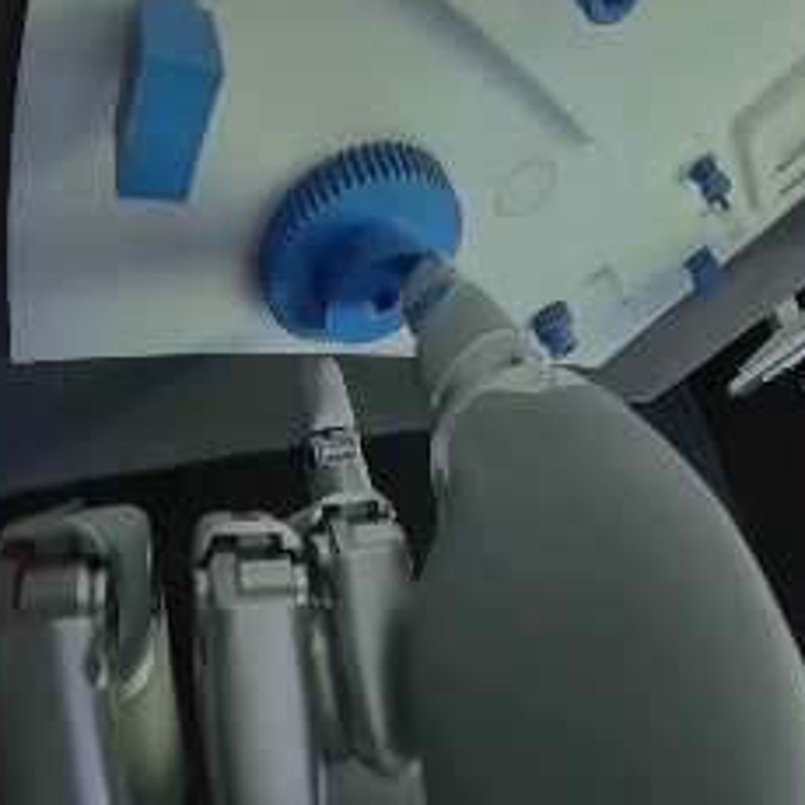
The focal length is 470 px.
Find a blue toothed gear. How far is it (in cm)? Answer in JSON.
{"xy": [341, 250], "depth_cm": 11.1}
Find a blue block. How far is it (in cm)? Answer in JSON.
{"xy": [173, 75], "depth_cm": 4.9}
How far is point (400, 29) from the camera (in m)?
0.082
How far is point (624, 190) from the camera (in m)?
0.174
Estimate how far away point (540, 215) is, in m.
0.166
